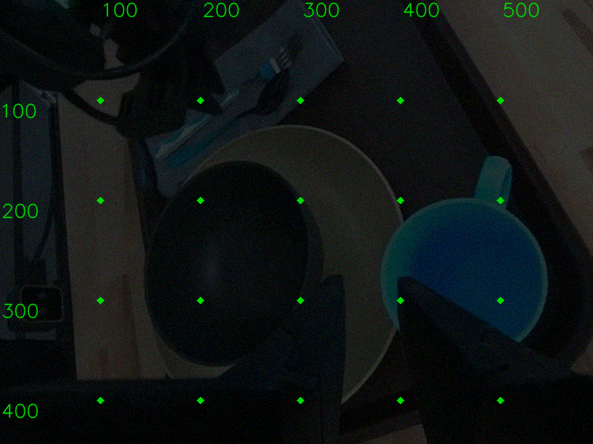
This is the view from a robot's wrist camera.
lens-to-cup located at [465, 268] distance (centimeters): 25.5
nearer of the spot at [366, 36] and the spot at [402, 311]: spot at [402, 311]
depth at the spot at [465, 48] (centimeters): 31.7
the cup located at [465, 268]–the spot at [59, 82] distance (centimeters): 28.4
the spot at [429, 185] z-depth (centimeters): 31.9
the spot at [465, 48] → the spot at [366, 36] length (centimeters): 10.4
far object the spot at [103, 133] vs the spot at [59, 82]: spot at [103, 133]
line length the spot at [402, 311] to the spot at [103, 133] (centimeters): 55.9
